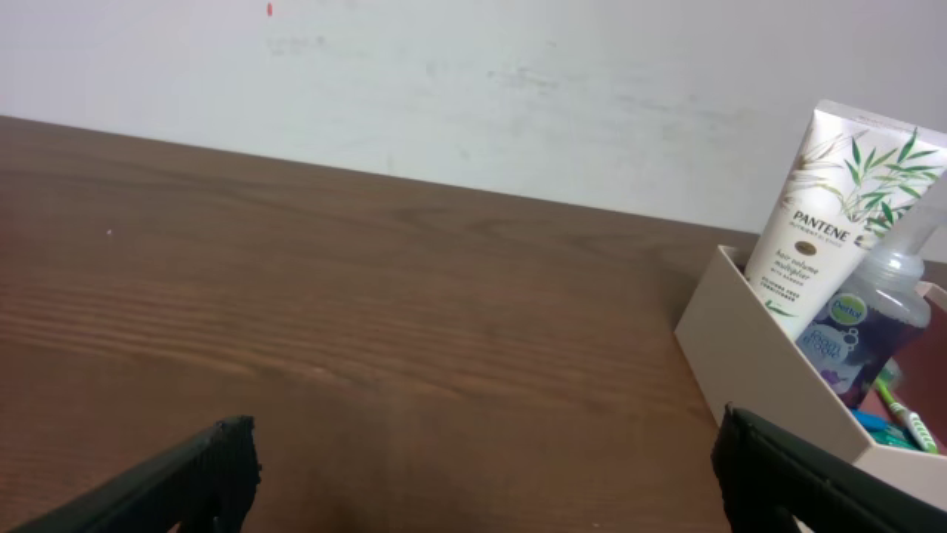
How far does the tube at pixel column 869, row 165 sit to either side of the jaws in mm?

right: 233 millimeters

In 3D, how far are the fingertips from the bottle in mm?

366 millimeters

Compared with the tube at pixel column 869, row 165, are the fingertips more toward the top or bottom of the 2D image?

bottom

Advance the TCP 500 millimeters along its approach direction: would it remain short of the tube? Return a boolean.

false

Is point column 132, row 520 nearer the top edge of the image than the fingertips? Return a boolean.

false

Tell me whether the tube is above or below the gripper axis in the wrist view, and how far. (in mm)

up: 3 millimeters

